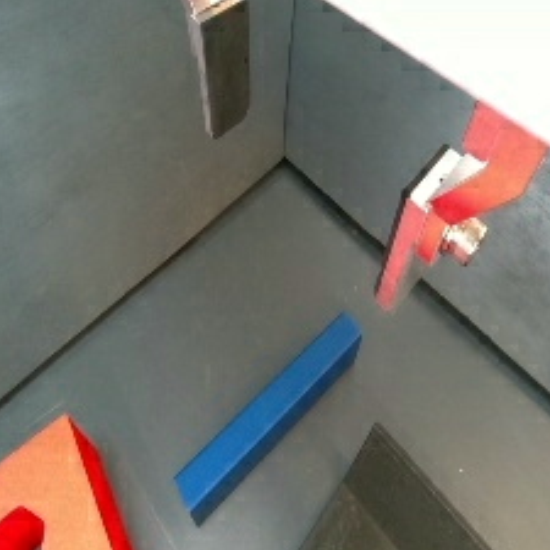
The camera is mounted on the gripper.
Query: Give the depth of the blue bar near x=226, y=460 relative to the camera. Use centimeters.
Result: 24.2
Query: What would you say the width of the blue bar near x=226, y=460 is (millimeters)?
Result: 30
